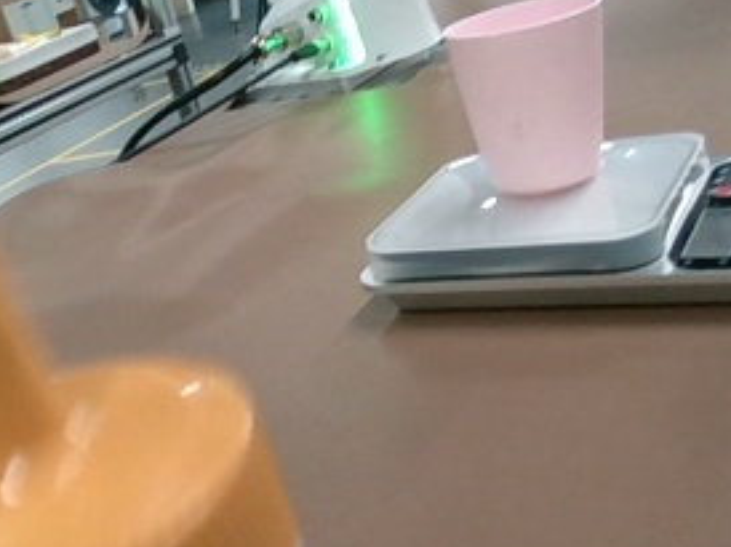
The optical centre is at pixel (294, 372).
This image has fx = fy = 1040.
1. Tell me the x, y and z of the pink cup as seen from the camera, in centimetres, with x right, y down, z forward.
[10.7, -14.2, 46.9]
